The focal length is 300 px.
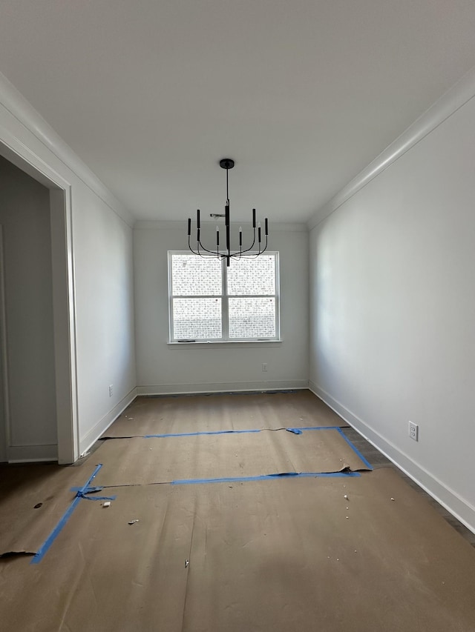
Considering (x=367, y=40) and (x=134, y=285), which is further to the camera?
(x=134, y=285)

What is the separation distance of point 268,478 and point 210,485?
0.44m

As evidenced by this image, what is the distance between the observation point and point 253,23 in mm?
1356

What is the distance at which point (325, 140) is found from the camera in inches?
92.1

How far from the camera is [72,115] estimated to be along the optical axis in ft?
6.58

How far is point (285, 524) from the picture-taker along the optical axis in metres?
1.81

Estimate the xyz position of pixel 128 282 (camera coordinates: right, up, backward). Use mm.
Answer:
(-1525, 468, -4234)

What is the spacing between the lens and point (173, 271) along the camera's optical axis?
461 centimetres

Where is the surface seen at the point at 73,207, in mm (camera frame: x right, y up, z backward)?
(-1412, 931, -2594)

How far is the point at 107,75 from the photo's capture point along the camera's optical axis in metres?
1.66

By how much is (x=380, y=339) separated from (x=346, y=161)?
1.63m

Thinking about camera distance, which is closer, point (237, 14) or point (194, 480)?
point (237, 14)

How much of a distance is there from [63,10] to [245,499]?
9.12ft

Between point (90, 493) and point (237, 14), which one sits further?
point (90, 493)

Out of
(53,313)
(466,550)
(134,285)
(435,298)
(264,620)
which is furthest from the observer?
(134,285)

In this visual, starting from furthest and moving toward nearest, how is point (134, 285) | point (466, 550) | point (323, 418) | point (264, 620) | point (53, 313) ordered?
point (134, 285)
point (323, 418)
point (53, 313)
point (466, 550)
point (264, 620)

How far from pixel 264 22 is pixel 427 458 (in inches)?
107

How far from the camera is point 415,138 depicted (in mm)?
2160

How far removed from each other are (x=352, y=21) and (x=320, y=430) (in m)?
3.13

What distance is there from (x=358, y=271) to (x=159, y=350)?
2.96m

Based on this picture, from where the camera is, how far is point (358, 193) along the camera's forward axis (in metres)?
3.06

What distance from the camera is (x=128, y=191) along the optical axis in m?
3.38

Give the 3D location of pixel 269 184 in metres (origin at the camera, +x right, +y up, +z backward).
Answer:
(0.34, 1.38, -3.17)
